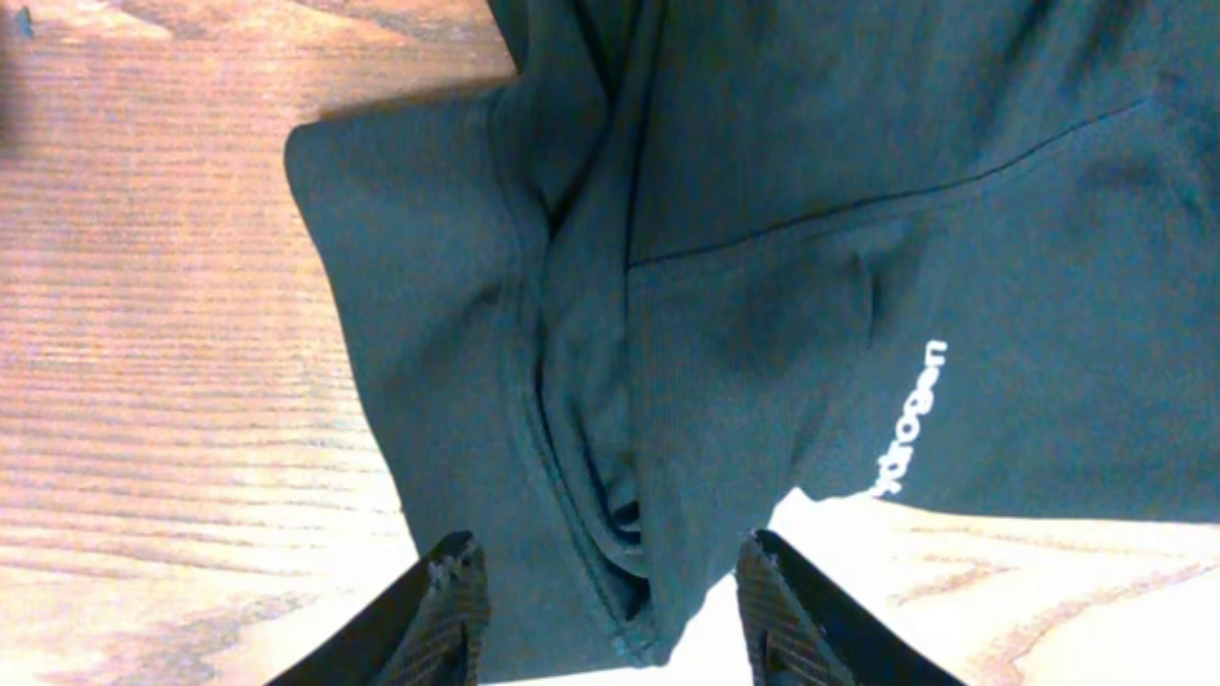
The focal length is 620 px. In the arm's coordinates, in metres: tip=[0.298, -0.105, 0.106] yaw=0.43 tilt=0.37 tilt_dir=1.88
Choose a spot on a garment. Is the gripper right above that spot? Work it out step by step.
Garment: at (803, 248)
Where the gripper would land: (596, 428)
Error right in the image ≈ 0.062 m
Error up in the image ≈ 0.055 m
Image right, in the arm's axes = (cos(yaw), sin(yaw)) = (cos(0.43), sin(0.43)) = (0.909, 0.417)
Image up, in the arm's axes = (-sin(yaw), cos(yaw)) = (-0.417, 0.909)
Move = error right · image right + error up · image up = 0.062 · (0.909, 0.417) + 0.055 · (-0.417, 0.909) = (0.033, 0.076) m
New position = tip + move = (0.298, -0.105) + (0.033, 0.076) = (0.331, -0.029) m
Distance to move = √(0.033² + 0.076²) = 0.083 m
Lined up (within 0.02 m)? 0.083 ≥ 0.02, so no
